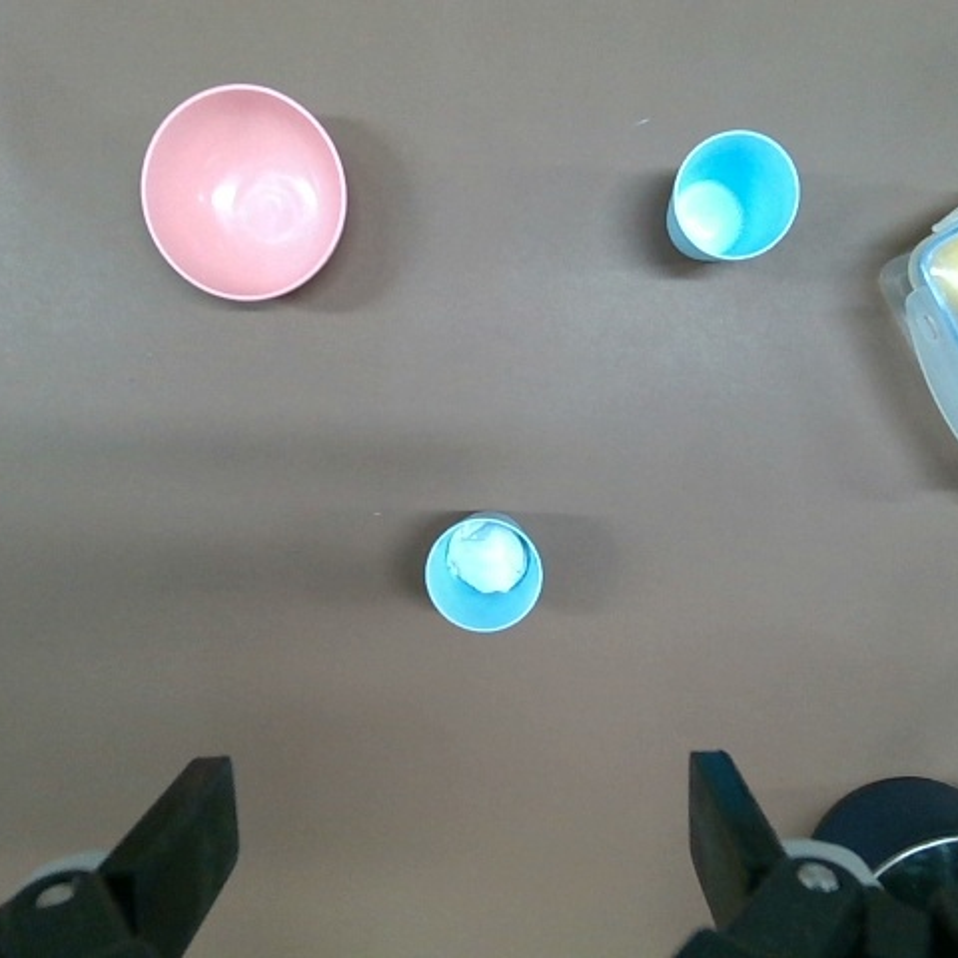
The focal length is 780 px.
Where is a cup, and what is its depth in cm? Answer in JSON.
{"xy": [735, 198], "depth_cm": 53.6}
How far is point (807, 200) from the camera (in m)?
0.54
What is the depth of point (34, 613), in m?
0.60
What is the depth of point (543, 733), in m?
0.61
